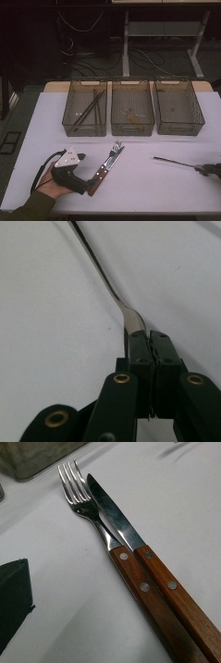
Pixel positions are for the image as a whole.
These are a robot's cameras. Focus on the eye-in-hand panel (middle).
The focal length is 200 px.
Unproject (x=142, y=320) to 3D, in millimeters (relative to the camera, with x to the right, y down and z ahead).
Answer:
(21, -8, 133)

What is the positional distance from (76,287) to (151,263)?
60 mm

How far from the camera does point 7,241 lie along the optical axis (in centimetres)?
18.6

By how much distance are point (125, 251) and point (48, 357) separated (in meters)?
0.100

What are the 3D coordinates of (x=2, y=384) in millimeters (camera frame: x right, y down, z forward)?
(-69, 34, 134)

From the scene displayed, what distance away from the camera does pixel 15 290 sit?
0.533 ft

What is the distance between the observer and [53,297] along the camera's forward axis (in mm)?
154

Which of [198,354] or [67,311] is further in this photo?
[67,311]

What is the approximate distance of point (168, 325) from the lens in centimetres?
13.0

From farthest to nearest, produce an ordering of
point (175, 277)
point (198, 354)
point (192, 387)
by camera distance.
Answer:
point (175, 277)
point (198, 354)
point (192, 387)

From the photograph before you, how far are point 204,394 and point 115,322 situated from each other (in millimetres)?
86

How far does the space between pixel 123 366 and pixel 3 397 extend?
0.089 m

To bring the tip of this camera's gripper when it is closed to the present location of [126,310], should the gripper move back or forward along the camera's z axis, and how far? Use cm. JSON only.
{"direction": "forward", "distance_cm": 2.7}

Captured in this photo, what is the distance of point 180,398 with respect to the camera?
0.216ft

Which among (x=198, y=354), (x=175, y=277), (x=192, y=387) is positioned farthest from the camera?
(x=175, y=277)

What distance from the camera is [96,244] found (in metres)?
0.168

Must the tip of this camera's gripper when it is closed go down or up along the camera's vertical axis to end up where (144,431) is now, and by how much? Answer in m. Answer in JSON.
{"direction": "down", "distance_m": 0.048}

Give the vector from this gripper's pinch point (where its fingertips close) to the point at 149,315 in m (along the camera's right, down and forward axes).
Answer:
(0.009, -0.018, 0.024)

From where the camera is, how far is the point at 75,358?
5.20 inches

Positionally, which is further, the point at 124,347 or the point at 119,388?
the point at 124,347

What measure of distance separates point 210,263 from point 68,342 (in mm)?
118

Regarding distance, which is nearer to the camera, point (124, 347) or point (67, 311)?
point (124, 347)

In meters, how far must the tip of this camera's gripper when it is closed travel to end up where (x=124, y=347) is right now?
0.017

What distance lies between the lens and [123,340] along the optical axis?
0.420 ft

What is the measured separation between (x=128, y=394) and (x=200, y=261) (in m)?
0.126

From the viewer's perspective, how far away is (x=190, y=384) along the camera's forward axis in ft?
0.214

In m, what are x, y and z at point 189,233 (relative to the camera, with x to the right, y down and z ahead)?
(0.064, -0.080, 0.157)
